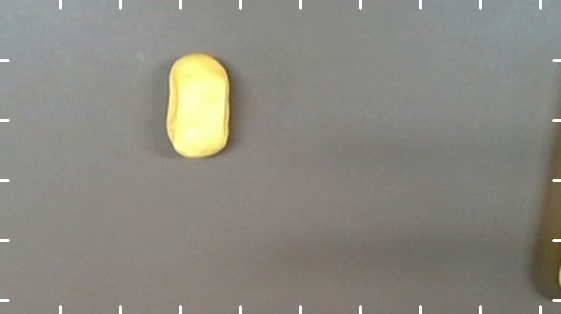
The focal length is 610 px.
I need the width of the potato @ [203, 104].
54mm.
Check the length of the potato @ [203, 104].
90mm.
